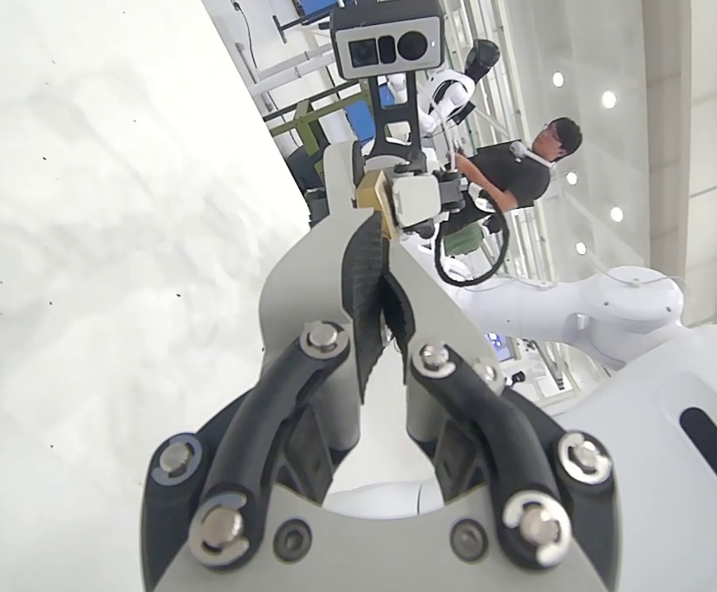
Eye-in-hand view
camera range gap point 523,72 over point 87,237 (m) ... 4.77
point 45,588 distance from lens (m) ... 0.17
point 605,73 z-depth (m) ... 3.95
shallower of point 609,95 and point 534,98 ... point 609,95
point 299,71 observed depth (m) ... 2.36
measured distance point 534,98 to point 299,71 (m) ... 4.10
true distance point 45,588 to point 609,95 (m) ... 5.33
